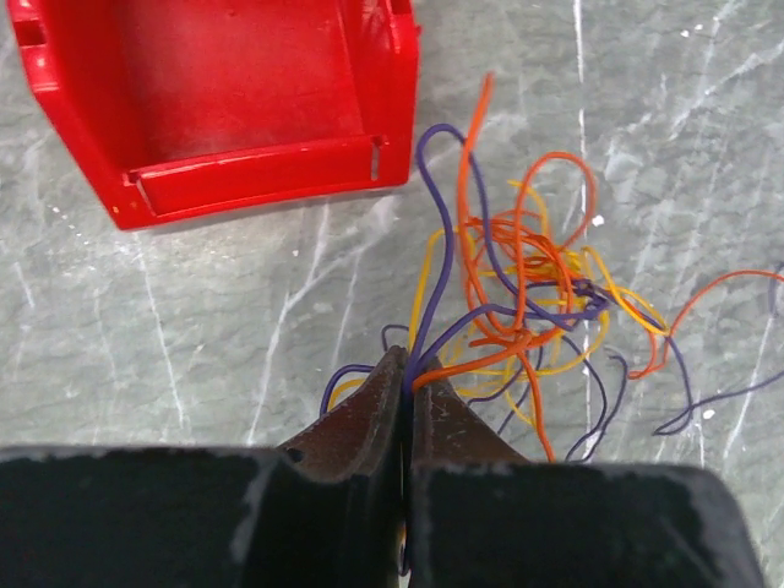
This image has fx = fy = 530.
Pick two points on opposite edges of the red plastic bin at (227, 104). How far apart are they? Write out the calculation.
True size ≈ 12.1 cm
Edges: (47, 114), (413, 114)
Size in the image = 413 − 47 = 366 px
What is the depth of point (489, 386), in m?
0.28
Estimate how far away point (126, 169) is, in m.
0.20
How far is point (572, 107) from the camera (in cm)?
28.7
